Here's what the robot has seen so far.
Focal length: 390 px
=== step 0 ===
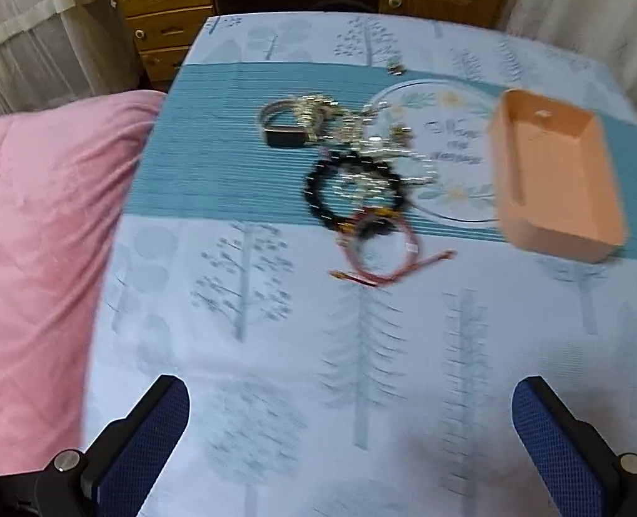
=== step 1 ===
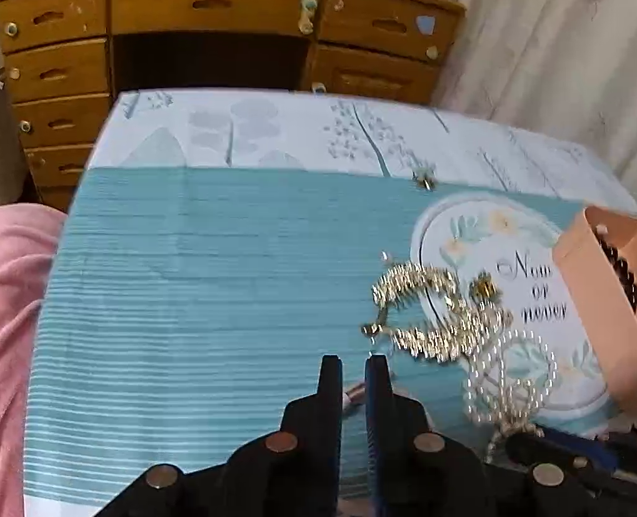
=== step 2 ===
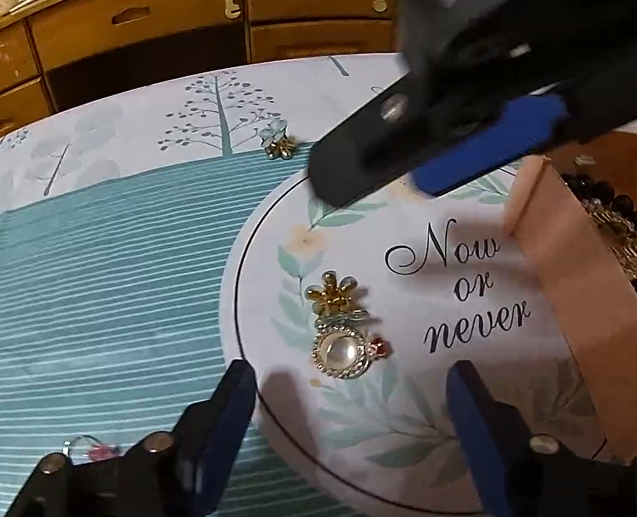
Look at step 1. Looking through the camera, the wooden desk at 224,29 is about 0.752 m away.
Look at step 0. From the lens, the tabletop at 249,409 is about 0.277 m away.
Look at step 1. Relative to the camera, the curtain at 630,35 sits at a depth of 0.391 m.
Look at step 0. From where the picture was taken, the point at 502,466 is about 0.248 m away.
